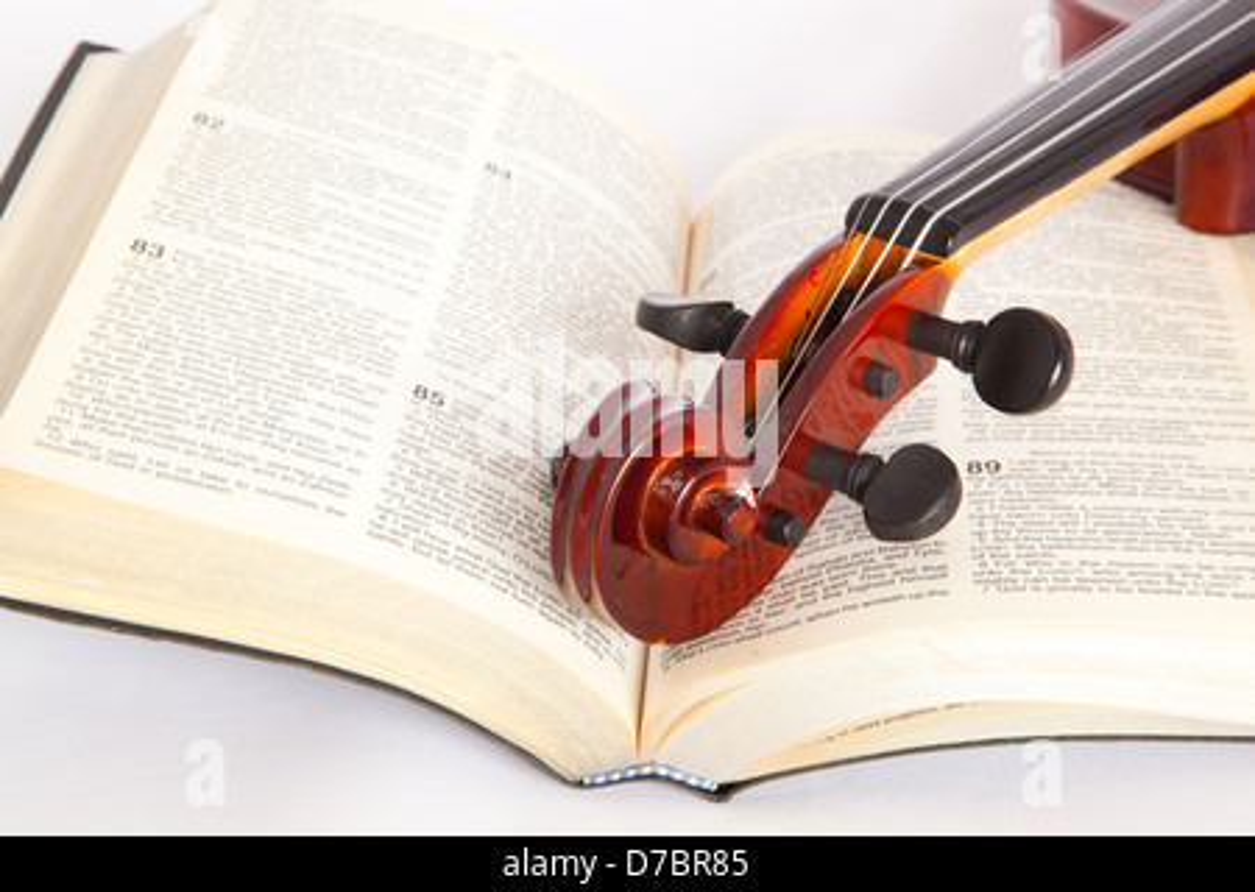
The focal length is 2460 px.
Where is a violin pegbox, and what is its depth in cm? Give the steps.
Pixel: (776, 444)
Edge pixels: (553, 567), (1044, 316)
Apparent size = sqrt((1044 - 553)^2 + (567 - 316)^2) = 551 px
Actual size ≈ 12.2 cm
Distance from the camera = focal length * actual size / apparent size = 2460 * 12.2 / 551 = 54.5 cm
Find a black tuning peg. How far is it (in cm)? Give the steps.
Pixel: (1002, 358)
Edge pixels: (910, 330), (1069, 377)
Apparent size = sqrt((1069 - 910)^2 + (377 - 330)^2) = 166 px
Actual size ≈ 3.6 cm
Distance from the camera = focal length * actual size / apparent size = 2460 * 3.6 / 166 = 53.3 cm
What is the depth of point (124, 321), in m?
0.56
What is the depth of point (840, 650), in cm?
53.7
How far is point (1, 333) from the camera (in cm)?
56.0
